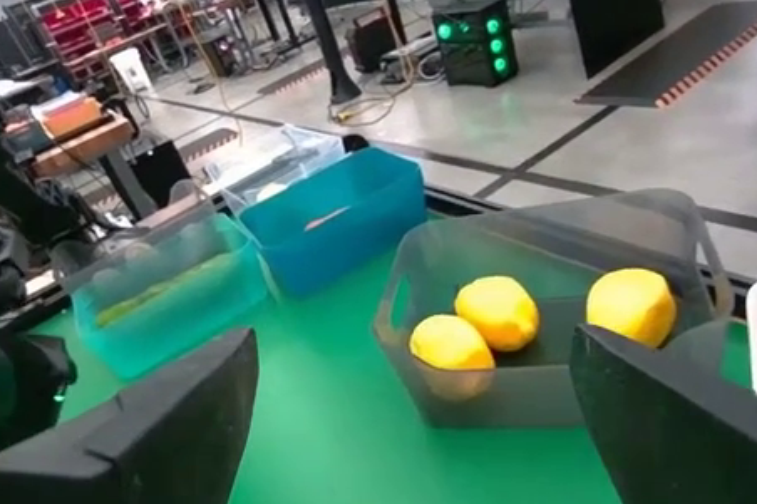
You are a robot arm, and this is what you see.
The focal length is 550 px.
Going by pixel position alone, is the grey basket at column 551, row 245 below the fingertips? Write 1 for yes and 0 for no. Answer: 0
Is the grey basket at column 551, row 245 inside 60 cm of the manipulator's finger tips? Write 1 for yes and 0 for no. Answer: 1
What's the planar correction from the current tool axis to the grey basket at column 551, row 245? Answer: 14.3 cm right / 8.6 cm down
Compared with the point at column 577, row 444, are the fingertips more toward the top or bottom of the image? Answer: top
